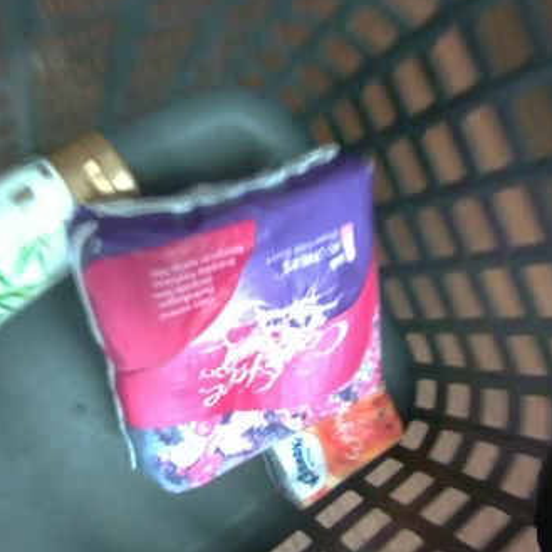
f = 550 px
Does moving the red-orange packet near (317, 457) a short way to the right in the image take it farther from the purple-and-red pouch near (229, 282)? Answer: yes
Pushing the red-orange packet near (317, 457) over toward the purple-and-red pouch near (229, 282): left or right, camera view? Answer: left
